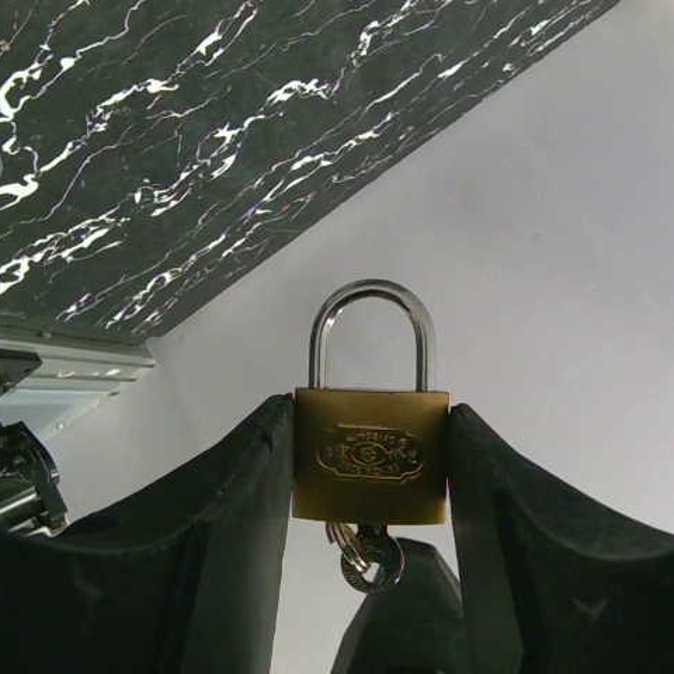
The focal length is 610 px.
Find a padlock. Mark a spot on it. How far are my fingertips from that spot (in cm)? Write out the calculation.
Where the fingertips would meet: pixel (368, 415), depth ≈ 14.9 cm
Padlock: pixel (369, 434), depth ≈ 14.2 cm
Ahead = object depth - fingertip depth = 14.2 - 14.9 = -0.7 cm
Right of the fingertips ≈ 0.0 cm
Down from the fingertips ≈ 0.4 cm
Straight-line distance = √(ahead² + right² + down²) = √((-0.7)² + 0.0² + 0.4²) = 0.8 cm
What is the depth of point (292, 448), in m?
0.143
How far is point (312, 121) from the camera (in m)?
0.482
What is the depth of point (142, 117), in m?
0.362
